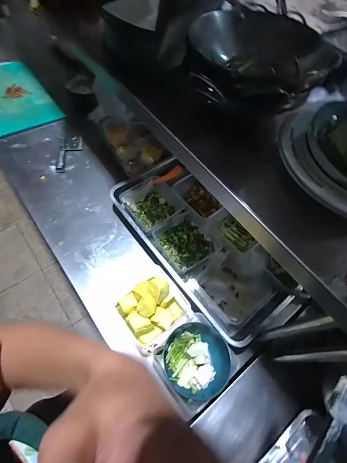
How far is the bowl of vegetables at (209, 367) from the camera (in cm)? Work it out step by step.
Edge pixels: (196, 322), (196, 401)
Real size ≈ 19.1 cm
Apparent size = 401 - 322 = 79 px
Focal length ≈ 240 px
Distance = focal length * real size / apparent size = 240 * 19.1 / 79 = 58.0 cm
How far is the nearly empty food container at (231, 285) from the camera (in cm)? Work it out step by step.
Edge pixels: (205, 309), (267, 254)
Real size ≈ 24.2 cm
Apparent size = sqrt((267 - 205)^2 + (309 - 254)^2) = 83 px
Distance = focal length * real size / apparent size = 240 * 24.2 / 83 = 70.0 cm
